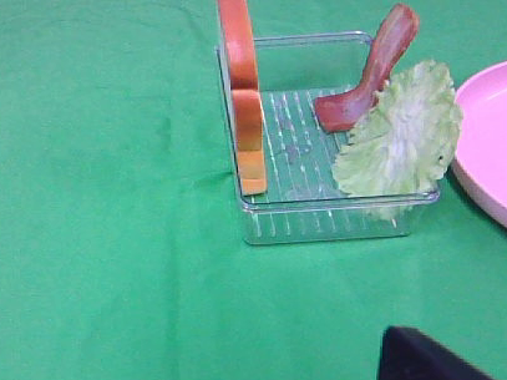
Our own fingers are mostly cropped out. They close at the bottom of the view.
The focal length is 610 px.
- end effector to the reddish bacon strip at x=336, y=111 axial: 42 cm.
